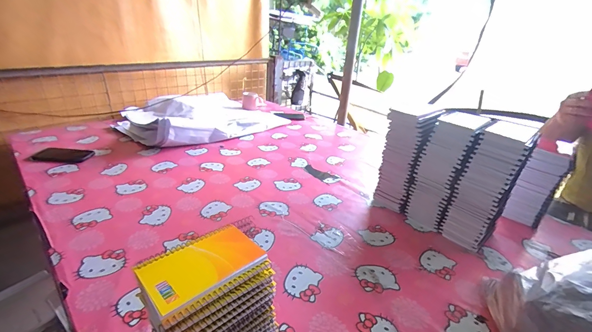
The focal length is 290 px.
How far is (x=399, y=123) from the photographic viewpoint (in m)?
0.734

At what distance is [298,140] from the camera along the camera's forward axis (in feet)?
4.176

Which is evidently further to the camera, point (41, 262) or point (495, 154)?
point (41, 262)

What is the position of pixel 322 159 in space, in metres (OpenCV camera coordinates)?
(0.103, -0.027, 1.122)

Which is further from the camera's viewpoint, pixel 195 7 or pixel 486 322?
pixel 195 7

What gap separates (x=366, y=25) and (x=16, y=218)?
228.7 centimetres

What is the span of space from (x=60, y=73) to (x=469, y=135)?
5.012ft

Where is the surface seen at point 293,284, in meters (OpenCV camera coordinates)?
(-0.005, 0.234, 0.573)

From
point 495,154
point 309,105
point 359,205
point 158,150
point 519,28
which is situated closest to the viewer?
point 495,154

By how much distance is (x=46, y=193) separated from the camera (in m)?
0.796

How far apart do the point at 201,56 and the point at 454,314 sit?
1.784m

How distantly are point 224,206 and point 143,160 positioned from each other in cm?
43.2

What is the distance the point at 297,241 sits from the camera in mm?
697

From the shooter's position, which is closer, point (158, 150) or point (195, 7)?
point (158, 150)

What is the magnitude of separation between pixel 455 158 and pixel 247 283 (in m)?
0.562

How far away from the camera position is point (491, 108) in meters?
1.554

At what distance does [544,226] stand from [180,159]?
1.162 metres

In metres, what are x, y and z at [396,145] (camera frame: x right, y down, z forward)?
(0.263, -0.054, 0.759)

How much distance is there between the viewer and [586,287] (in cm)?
41.4

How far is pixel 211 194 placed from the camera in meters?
0.840

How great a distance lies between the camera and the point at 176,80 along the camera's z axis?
1543 mm

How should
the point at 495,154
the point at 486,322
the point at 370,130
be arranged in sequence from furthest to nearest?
1. the point at 370,130
2. the point at 495,154
3. the point at 486,322

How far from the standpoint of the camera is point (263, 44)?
6.698 feet
